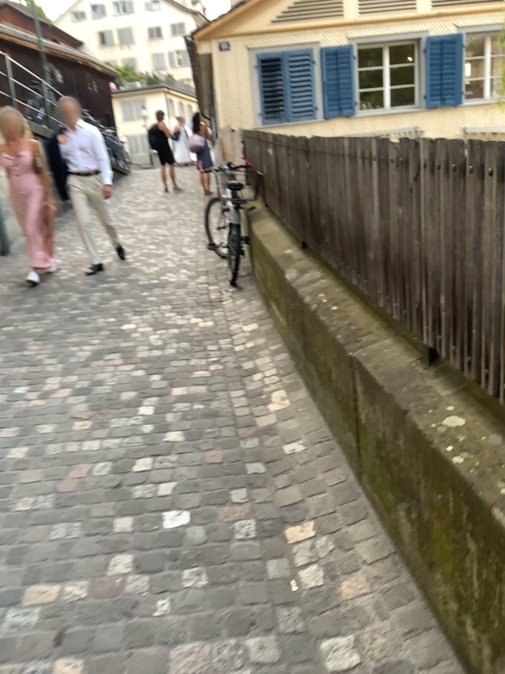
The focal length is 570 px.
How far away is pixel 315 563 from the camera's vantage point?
74.4 inches

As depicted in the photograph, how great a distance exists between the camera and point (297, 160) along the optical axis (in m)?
3.11

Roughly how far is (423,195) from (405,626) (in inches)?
47.1

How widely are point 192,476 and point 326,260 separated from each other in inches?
48.8

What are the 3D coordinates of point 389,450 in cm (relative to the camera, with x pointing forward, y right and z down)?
(173, 42, 35)

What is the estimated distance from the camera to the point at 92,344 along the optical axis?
3951 millimetres

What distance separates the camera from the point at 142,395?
3.18 metres

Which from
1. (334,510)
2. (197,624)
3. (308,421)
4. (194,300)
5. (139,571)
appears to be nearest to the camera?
(197,624)

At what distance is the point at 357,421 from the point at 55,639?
1.18 meters

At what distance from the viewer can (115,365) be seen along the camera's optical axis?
11.7ft

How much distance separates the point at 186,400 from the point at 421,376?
1.65 m

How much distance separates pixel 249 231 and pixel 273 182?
1.61 feet

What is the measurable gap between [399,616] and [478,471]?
0.62m

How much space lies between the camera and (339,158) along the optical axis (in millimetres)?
2277

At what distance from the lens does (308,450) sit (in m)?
2.48

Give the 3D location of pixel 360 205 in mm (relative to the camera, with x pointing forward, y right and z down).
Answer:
(2084, 393, -476)

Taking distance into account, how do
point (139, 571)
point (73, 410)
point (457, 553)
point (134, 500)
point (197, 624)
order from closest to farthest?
point (457, 553)
point (197, 624)
point (139, 571)
point (134, 500)
point (73, 410)

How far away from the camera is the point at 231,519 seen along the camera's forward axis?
84.7 inches

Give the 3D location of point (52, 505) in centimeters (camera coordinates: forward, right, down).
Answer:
(228, -81, 68)

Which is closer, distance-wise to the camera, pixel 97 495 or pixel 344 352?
pixel 344 352

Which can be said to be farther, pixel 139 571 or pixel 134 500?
pixel 134 500

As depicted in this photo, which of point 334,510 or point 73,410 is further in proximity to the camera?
point 73,410

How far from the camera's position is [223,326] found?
411 centimetres
